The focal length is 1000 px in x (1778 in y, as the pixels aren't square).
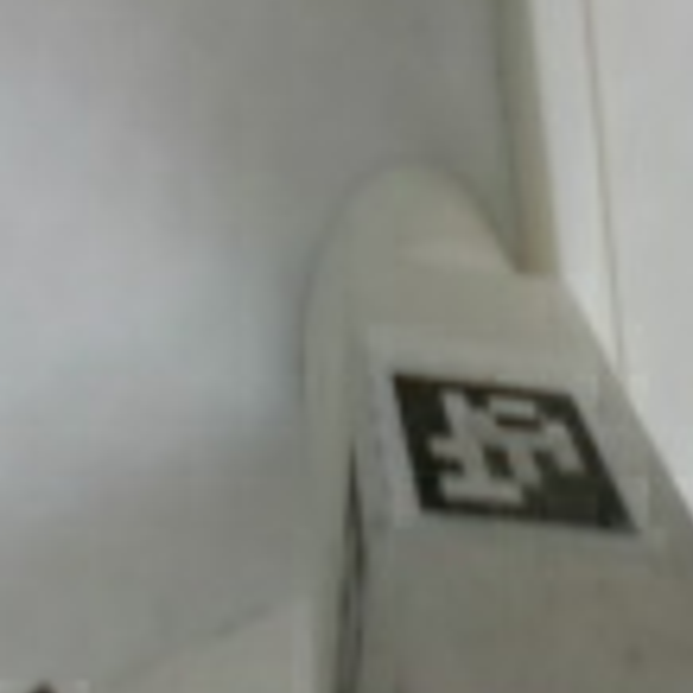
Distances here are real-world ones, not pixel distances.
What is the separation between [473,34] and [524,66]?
0.017m

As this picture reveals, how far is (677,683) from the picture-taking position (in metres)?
0.073

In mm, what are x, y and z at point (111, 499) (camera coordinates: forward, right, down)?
(158, -36, 13)

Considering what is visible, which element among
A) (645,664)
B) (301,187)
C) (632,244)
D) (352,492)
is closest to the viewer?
(645,664)

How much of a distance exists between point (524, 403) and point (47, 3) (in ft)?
0.258

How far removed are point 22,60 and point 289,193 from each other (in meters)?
0.039

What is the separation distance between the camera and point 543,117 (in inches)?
4.95

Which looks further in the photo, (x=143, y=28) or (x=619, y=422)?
(x=143, y=28)

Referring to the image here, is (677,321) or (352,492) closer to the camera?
(352,492)

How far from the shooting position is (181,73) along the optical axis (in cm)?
14.6

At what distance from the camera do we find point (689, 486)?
0.445ft

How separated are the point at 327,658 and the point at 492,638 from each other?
0.045m

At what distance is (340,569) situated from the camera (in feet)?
0.361

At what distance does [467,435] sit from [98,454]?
77 mm

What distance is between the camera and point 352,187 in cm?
15.1

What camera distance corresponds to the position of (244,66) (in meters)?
0.147

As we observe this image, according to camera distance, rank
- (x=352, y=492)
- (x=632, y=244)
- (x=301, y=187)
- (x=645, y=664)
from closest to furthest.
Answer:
(x=645, y=664)
(x=352, y=492)
(x=632, y=244)
(x=301, y=187)

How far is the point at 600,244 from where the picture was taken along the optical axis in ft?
0.422

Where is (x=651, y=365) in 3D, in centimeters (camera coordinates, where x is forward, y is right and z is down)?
(13.2, 4.1, 0.1)

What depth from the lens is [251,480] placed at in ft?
0.521

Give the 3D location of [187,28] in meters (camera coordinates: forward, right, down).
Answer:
(0.145, -0.023, -0.026)

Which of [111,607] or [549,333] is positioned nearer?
[549,333]

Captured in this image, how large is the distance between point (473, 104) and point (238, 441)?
4.7 cm
